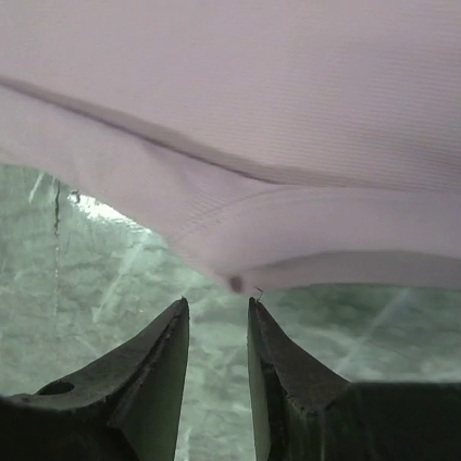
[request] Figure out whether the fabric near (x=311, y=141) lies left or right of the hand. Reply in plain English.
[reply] I'd say right.
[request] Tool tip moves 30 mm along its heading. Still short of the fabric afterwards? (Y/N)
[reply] Y.
